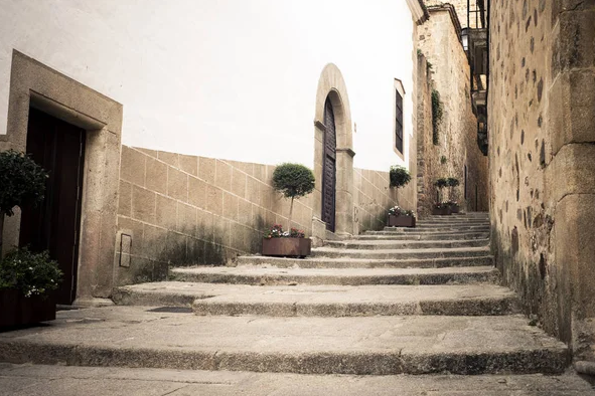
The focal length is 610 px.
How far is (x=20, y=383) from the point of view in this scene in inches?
118

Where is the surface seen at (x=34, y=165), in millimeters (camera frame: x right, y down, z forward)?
(-1822, -227, 4195)

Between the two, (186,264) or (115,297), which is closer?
(115,297)

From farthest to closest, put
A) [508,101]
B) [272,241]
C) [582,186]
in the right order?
[272,241] → [508,101] → [582,186]

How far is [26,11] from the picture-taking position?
492cm

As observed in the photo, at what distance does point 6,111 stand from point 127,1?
2.08m

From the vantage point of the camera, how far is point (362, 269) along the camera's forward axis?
730 centimetres

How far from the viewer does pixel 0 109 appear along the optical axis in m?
4.64

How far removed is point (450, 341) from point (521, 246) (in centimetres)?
124

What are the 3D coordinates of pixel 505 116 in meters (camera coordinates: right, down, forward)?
(1.75, -0.69, 5.09)

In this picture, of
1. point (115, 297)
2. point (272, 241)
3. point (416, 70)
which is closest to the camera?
point (115, 297)

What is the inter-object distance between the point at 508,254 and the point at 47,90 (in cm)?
410

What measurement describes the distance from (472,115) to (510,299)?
22898 millimetres

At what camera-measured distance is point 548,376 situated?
2.87 m

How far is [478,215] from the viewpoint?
15652 millimetres

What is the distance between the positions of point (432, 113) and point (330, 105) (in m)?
8.02

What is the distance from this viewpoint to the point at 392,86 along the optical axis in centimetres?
1422

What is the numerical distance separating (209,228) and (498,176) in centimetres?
356

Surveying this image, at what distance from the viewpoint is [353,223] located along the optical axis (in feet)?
38.3

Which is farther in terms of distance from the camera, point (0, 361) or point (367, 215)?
point (367, 215)

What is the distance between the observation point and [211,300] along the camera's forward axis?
5076 millimetres

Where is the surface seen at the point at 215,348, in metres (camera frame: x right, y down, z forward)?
(-0.46, 0.85, 3.40)

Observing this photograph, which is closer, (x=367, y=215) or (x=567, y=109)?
(x=567, y=109)
